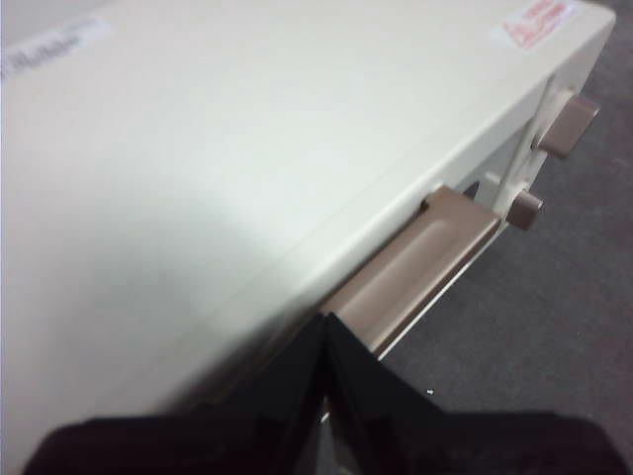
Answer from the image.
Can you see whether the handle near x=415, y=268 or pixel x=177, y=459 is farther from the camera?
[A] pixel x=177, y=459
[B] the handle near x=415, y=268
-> B
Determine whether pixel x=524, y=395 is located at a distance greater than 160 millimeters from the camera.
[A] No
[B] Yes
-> B
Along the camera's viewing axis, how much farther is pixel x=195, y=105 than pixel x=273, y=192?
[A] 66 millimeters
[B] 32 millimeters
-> B
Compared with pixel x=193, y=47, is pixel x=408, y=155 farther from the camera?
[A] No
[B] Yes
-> A
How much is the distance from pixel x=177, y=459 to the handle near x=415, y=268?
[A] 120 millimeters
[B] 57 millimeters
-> A
